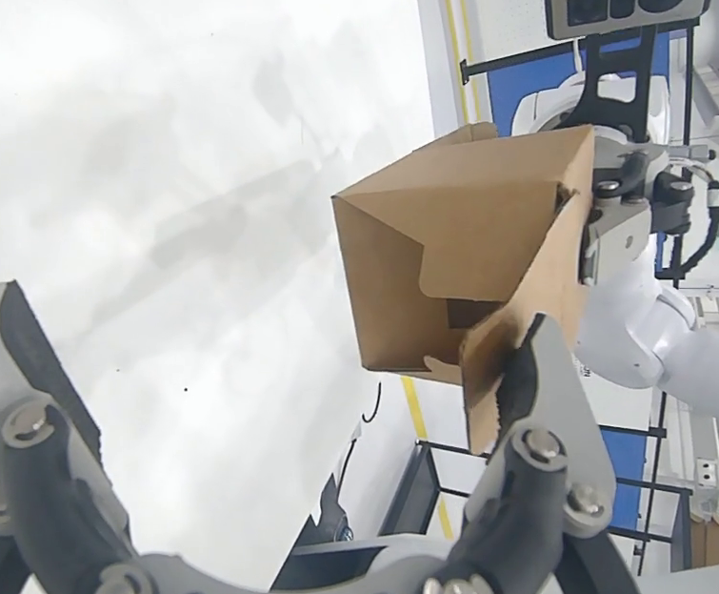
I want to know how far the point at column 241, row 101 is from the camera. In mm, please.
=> 302 millimetres
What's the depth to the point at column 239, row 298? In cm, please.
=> 31.2 centimetres
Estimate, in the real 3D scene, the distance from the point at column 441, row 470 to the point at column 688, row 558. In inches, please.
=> 43.8 inches
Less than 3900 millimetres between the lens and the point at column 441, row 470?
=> yes
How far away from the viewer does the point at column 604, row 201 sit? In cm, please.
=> 20.3 centimetres
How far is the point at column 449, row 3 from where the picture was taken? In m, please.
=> 2.662 metres
